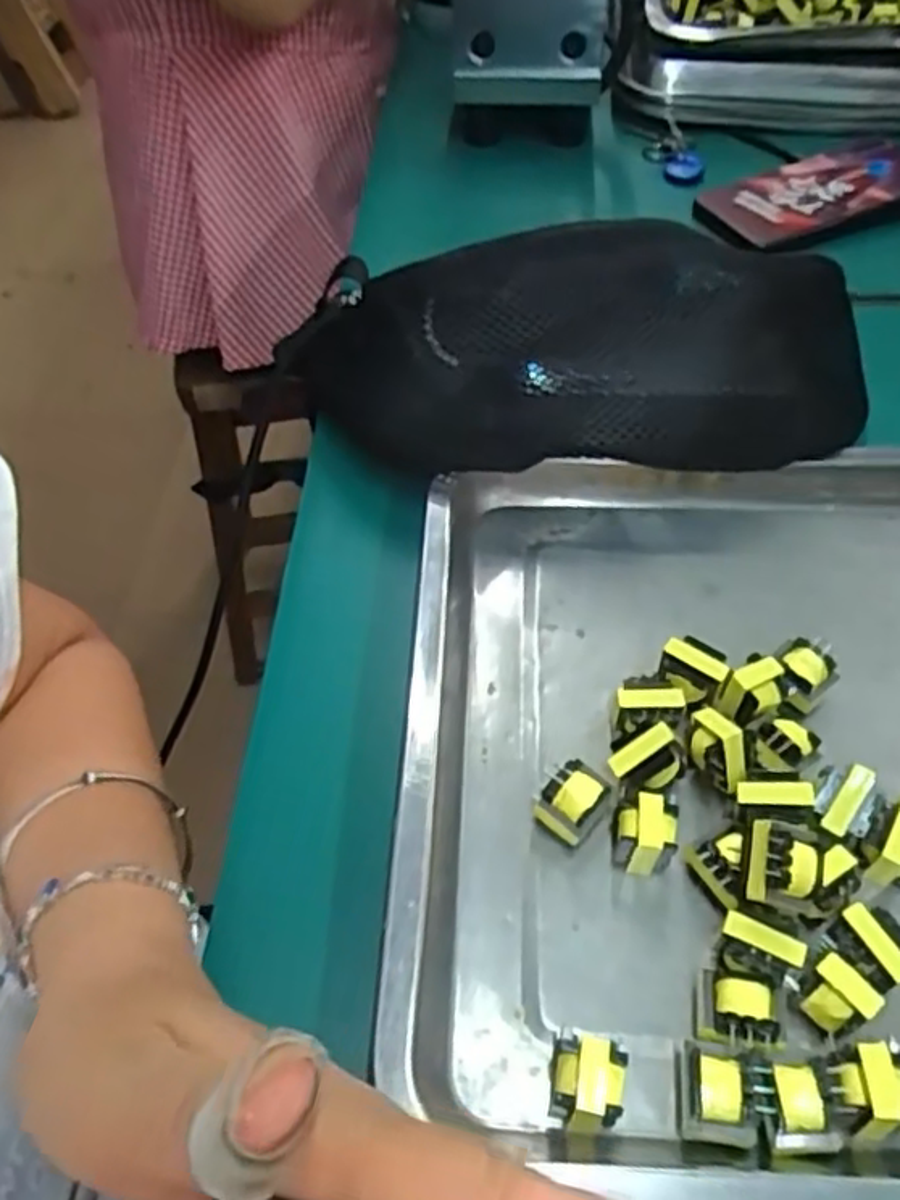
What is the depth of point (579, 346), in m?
0.365
